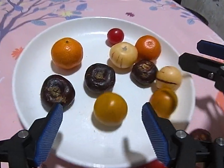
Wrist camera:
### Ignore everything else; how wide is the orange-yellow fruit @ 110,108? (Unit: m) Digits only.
0.037

